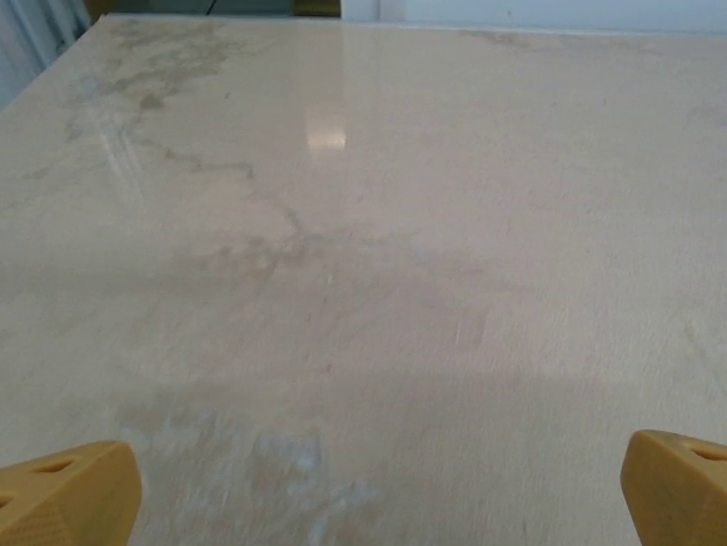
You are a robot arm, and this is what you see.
[request] For this image, is the camera closer to the point at [673, 40] or not, when compared with the point at [64, 545]?
[A] No
[B] Yes
[reply] A
[request] Which of these is closer to the viewer: the point at [247, 50] or the point at [303, 256]?
[A] the point at [247, 50]
[B] the point at [303, 256]
[reply] B
[request] Give me the range from the camera to the point at [686, 494].
[A] 75 millimeters
[B] 38 millimeters
[reply] A
